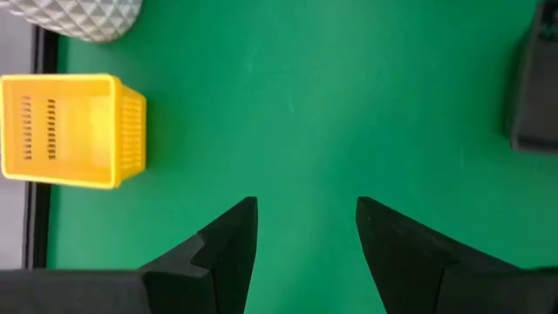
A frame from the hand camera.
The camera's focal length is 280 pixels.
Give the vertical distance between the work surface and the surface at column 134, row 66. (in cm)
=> 0.0
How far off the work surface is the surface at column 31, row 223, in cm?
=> 1.7
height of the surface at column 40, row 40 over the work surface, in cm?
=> 1.7
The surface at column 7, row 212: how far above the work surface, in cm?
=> 1.7
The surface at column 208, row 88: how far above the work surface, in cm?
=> 0.0
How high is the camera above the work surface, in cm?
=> 29.7
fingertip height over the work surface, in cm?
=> 19.0
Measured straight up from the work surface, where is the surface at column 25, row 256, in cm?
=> 1.7
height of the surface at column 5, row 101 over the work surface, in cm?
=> 6.5
